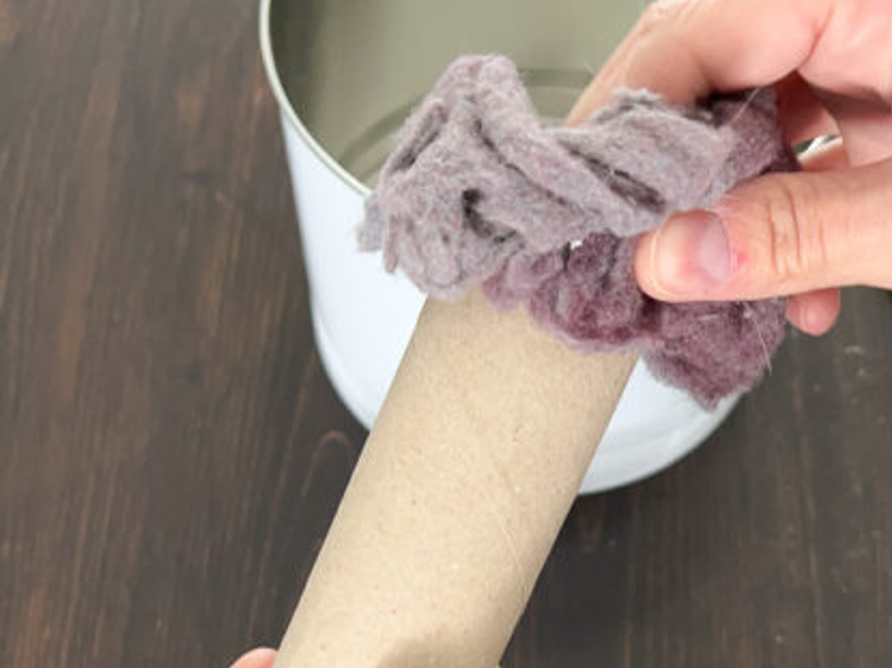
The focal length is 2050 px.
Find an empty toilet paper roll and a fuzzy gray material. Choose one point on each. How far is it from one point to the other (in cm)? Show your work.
Empty toilet paper roll: at (435, 531), depth ≈ 43.1 cm
Fuzzy gray material: at (577, 215), depth ≈ 40.4 cm
Offset across the image ≈ 7.1 cm
Depth offset = 43.1 − 40.4 = 2.7 cm
Distance = √(offset across the image² + depth offset²) = √(7.1² + 2.7²) = 7.6 cm
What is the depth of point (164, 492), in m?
0.580
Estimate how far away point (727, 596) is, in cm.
57.5
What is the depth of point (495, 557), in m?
0.434
